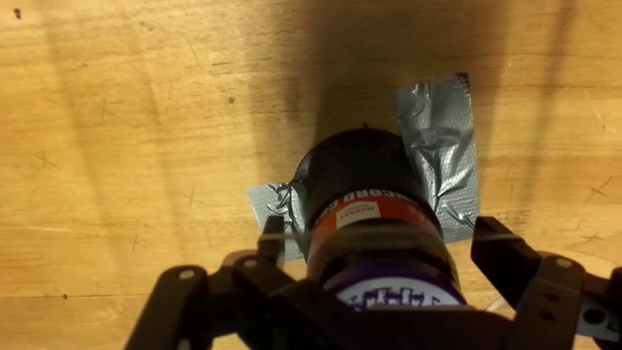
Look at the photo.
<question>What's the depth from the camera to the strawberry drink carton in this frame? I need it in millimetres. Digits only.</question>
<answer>strawberry drink carton not found</answer>
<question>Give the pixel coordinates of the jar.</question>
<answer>(369, 214)</answer>
